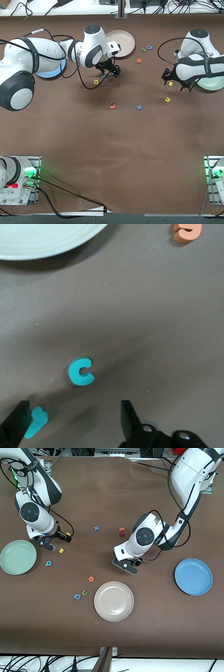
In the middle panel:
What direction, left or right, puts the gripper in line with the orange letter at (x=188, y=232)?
right
